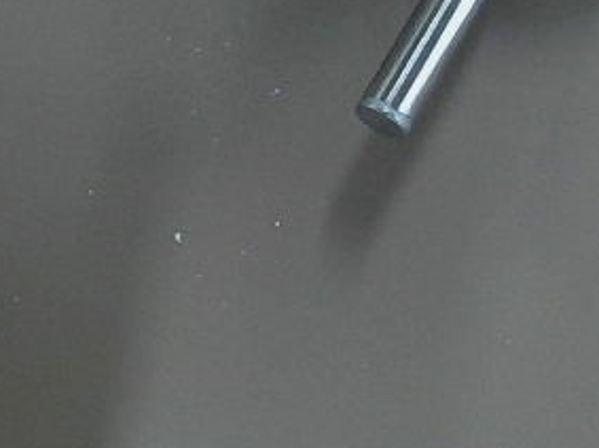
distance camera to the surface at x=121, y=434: 35.9 cm.
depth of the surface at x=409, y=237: 37.0 cm.
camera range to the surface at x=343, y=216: 36.9 cm.
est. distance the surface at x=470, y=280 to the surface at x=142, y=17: 15.8 cm.
